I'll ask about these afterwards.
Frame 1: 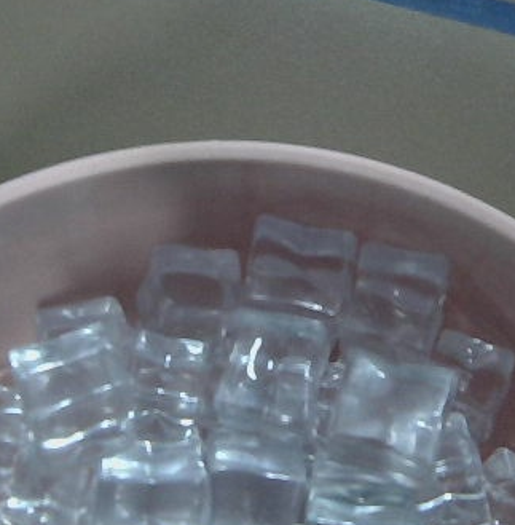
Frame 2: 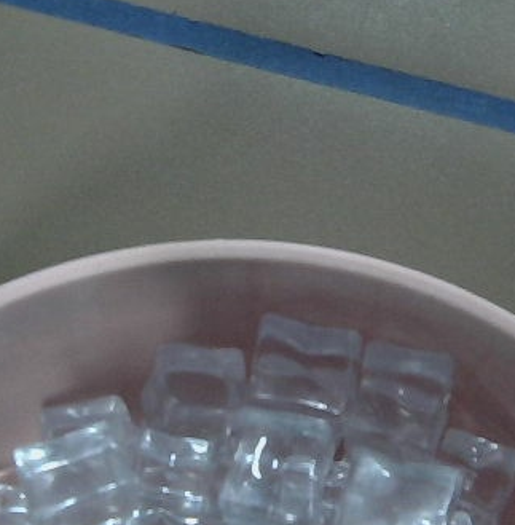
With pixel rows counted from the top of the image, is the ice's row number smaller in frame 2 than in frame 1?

no

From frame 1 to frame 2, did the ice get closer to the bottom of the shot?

yes

